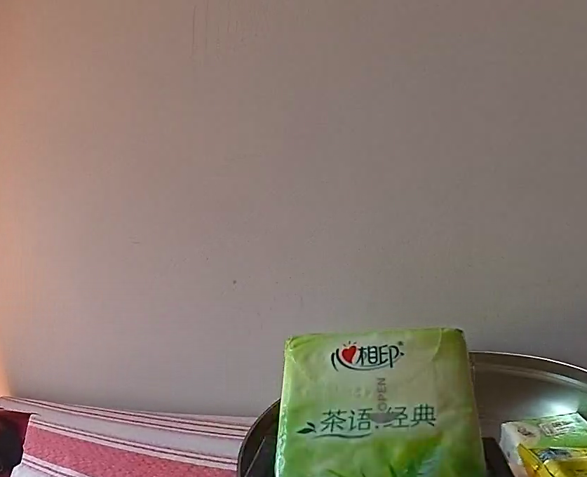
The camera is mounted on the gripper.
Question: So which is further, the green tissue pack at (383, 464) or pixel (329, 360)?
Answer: pixel (329, 360)

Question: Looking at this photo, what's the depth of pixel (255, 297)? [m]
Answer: roughly 0.402 m

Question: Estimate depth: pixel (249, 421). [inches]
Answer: roughly 15.6 in

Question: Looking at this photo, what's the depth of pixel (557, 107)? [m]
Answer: roughly 0.300 m

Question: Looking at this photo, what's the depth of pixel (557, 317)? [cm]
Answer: roughly 31.6 cm

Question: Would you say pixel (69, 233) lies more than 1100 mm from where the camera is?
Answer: nope

